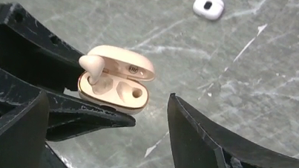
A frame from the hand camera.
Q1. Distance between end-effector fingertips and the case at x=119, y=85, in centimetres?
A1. 7.0 cm

